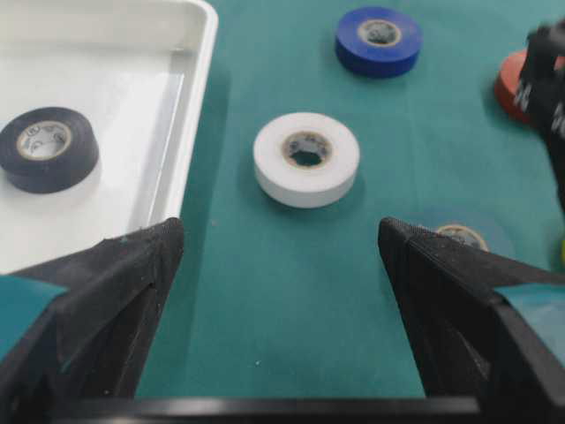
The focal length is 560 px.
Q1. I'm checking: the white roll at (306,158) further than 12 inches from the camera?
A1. Yes.

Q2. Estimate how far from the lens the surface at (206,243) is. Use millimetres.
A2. 376 millimetres.

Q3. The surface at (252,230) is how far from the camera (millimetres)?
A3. 384 millimetres.

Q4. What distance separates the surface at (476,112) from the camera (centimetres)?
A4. 45.7 centimetres.

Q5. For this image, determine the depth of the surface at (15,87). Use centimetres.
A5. 45.6 centimetres.

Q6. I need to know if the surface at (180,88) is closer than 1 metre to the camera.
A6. Yes.

